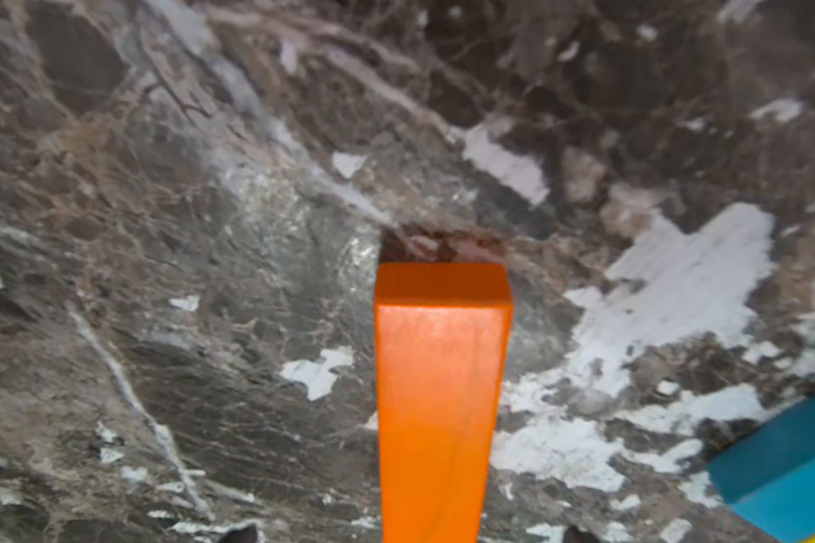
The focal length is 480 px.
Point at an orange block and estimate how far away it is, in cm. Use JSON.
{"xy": [445, 308], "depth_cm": 9.9}
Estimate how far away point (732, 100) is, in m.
0.089
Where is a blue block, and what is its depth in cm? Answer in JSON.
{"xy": [785, 475], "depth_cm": 12.5}
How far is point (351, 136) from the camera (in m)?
0.094
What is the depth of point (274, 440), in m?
0.144
